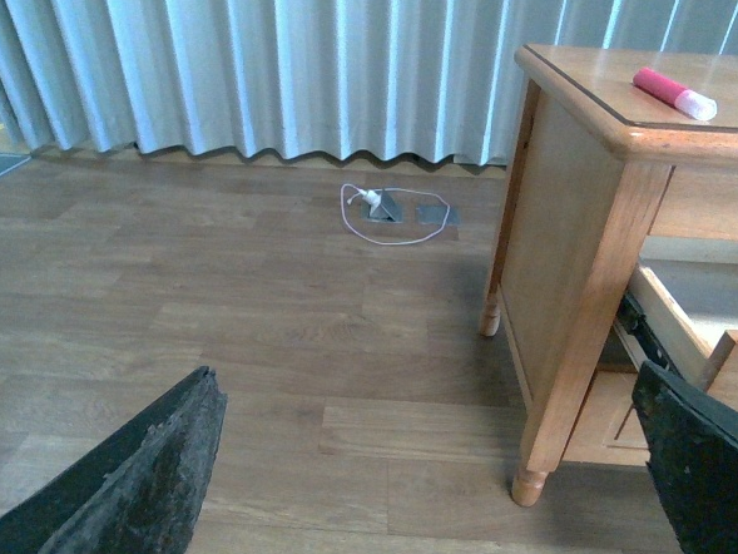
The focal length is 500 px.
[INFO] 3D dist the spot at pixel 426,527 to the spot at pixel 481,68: 1.36 m
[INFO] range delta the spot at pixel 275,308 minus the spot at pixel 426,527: 0.41 m
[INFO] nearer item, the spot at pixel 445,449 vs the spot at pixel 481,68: the spot at pixel 445,449
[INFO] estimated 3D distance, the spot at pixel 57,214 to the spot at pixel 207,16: 0.74 m
